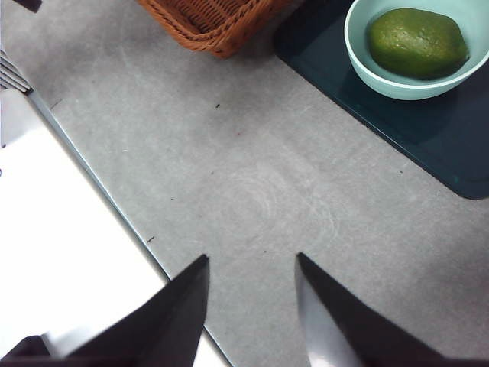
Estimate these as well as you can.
Q: If only the left half of the picture were blacked out, would the green avocado be mostly blacked out too?
A: No
Q: If the gripper and the green avocado were listed in the camera's left-to-right order, would the green avocado come first?
A: No
